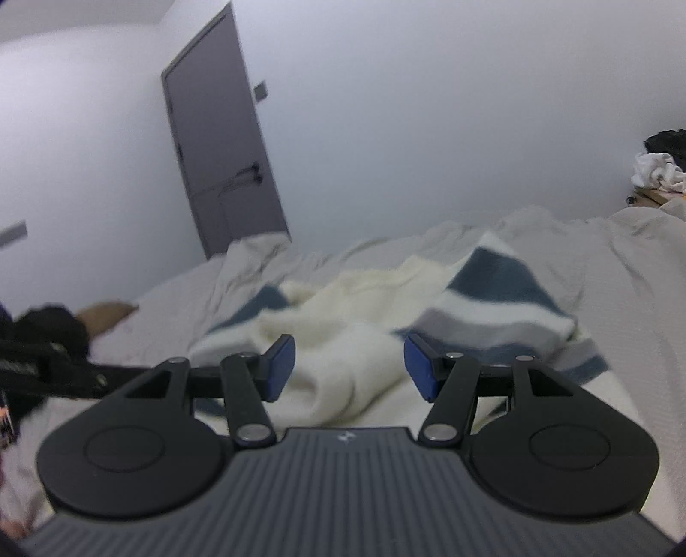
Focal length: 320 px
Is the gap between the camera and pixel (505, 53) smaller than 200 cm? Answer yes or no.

yes

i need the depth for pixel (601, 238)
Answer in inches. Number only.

17.5

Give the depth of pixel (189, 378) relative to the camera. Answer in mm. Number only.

80

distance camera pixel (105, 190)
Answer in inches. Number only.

63.1

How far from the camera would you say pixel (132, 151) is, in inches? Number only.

67.8

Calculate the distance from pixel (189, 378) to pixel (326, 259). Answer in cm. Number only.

68.0

